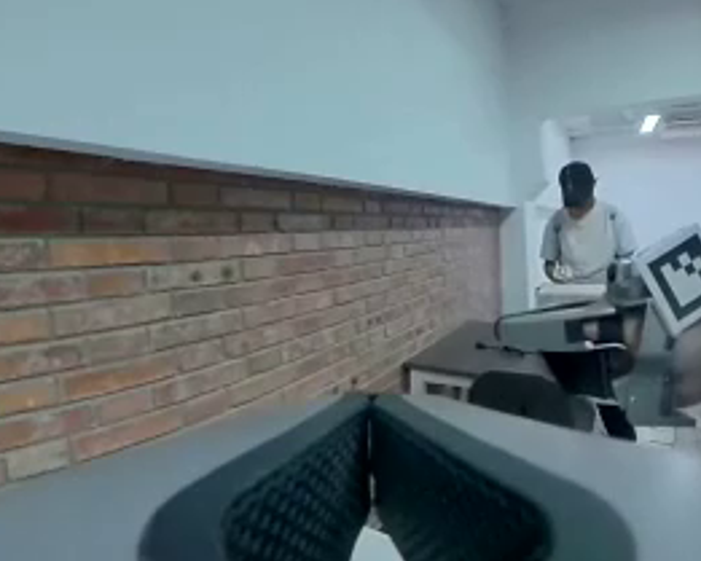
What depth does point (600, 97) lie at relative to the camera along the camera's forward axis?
2377 millimetres

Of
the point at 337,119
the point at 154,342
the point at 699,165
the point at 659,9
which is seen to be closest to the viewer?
the point at 154,342

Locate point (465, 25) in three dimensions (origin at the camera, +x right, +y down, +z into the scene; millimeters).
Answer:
(635, -1357, 1857)

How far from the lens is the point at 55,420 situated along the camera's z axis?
2.018 feet

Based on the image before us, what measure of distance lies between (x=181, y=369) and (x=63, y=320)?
0.27 m

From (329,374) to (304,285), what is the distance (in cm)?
30.2

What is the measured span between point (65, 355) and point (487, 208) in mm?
2420

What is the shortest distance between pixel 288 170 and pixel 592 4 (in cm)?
291.5

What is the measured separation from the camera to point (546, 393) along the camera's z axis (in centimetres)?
125.4

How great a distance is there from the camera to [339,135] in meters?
1.00

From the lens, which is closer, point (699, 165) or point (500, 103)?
point (500, 103)

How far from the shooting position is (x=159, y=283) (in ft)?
2.54

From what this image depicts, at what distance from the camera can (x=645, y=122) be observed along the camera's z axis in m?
4.17

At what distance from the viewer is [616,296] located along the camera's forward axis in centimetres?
31.5

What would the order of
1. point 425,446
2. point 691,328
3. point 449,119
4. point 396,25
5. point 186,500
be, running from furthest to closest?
point 449,119 → point 396,25 → point 691,328 → point 425,446 → point 186,500

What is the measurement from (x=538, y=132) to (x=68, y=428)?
3.02 metres

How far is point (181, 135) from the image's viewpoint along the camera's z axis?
63.3 cm

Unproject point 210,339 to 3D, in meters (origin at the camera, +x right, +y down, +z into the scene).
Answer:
(-0.310, 0.137, 0.892)

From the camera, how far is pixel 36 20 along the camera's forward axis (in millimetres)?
402

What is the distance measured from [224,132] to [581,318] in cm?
66.0

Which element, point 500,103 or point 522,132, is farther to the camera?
point 522,132

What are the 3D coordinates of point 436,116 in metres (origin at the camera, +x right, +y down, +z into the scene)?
(0.352, -0.656, 1.523)
